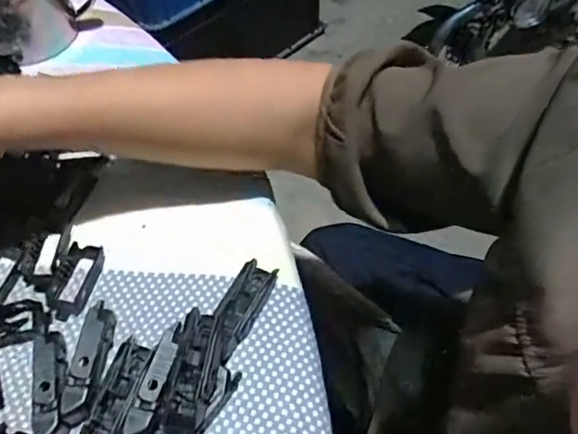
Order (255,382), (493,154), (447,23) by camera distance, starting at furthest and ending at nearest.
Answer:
(447,23)
(255,382)
(493,154)

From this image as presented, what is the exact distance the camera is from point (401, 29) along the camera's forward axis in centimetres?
198.8

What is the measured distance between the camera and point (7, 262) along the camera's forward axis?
0.349 meters

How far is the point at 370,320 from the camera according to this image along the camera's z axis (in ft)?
1.920

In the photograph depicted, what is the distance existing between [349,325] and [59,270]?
0.351m

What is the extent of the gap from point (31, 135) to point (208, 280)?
0.134 metres

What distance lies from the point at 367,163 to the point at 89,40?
30.2 cm

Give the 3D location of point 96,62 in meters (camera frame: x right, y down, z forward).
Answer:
(-0.170, -0.136, 0.465)

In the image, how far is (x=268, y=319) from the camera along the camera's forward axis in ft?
1.075

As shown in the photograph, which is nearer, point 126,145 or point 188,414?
point 188,414

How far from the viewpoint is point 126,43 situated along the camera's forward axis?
47.4cm

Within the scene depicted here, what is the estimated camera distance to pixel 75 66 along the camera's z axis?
1.511 feet

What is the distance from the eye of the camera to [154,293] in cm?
33.9

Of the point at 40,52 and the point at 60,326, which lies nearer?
the point at 60,326

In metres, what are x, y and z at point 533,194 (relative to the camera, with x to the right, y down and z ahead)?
(0.111, -0.010, 0.240)

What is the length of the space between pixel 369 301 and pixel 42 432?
370mm

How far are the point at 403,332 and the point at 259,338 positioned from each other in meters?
0.284

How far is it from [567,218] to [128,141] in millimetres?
239

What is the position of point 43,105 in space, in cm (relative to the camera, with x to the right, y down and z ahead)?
(-13.4, -6.1, 28.8)

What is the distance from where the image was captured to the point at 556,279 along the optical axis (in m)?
0.245

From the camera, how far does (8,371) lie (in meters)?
0.313

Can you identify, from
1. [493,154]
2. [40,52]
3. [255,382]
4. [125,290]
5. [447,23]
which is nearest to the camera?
[493,154]

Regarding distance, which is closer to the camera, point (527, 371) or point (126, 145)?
point (527, 371)
